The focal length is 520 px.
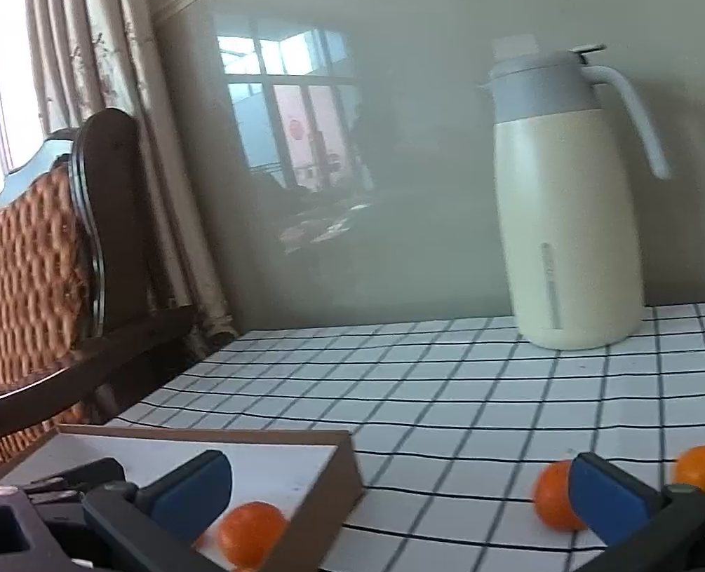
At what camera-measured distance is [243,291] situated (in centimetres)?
81.9

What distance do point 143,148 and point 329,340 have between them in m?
0.44

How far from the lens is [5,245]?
85.8 centimetres

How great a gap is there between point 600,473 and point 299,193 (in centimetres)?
65.0

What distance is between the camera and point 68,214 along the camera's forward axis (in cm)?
71.0

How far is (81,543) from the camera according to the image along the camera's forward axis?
0.07m

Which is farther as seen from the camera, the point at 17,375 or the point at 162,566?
the point at 17,375

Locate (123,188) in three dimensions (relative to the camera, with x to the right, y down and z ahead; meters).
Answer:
(-0.352, -0.154, 0.744)

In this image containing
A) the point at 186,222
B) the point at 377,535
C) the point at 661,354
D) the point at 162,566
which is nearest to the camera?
the point at 162,566

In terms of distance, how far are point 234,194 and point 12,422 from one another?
45.2cm

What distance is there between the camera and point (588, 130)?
40.5cm

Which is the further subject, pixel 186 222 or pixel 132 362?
pixel 186 222

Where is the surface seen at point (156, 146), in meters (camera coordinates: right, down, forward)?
(-0.307, -0.220, 0.761)

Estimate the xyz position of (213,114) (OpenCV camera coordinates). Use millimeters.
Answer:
(-215, -263, 754)

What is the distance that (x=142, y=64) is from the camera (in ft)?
2.39

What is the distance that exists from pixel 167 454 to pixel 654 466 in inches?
13.98

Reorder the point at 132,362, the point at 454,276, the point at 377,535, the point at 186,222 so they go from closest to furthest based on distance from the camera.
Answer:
1. the point at 377,535
2. the point at 454,276
3. the point at 132,362
4. the point at 186,222

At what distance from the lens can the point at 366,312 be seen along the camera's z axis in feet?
2.34

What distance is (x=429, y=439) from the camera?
0.37 metres

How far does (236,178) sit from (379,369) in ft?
1.31

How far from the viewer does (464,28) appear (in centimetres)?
54.3

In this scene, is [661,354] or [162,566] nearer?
[162,566]

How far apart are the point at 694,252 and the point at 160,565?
22.78 inches
